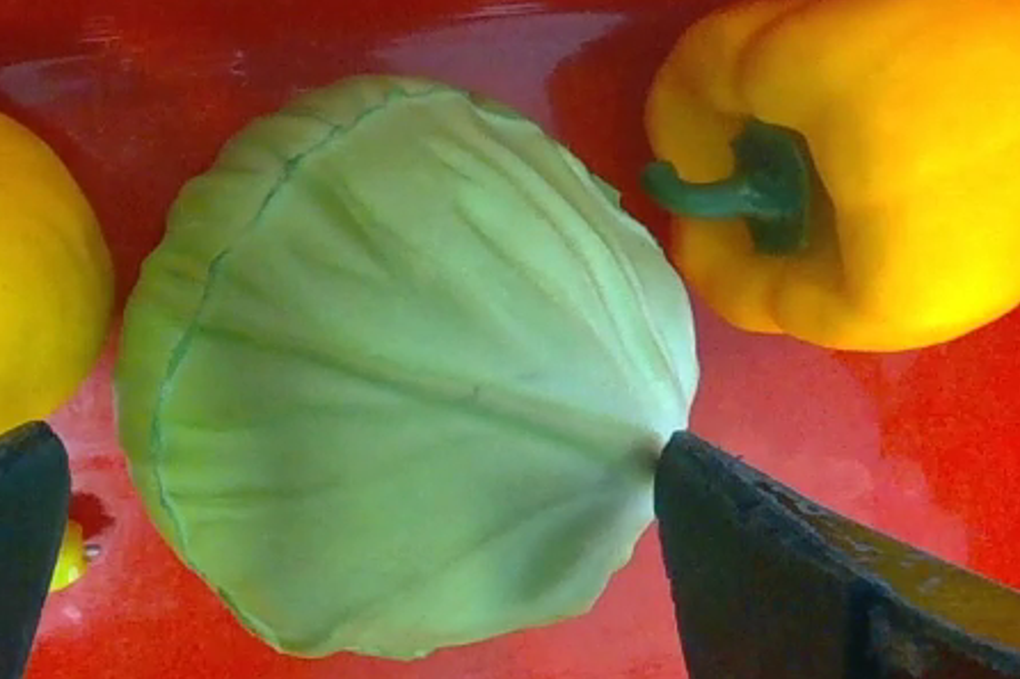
Where in the image do you see the yellow pepper, and how far from the camera (in centimetres)? [893, 152], 15.9 centimeters
Can you see the green toy cabbage? Yep.
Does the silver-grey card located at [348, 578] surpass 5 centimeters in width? No silver-grey card in view, so I can't say.
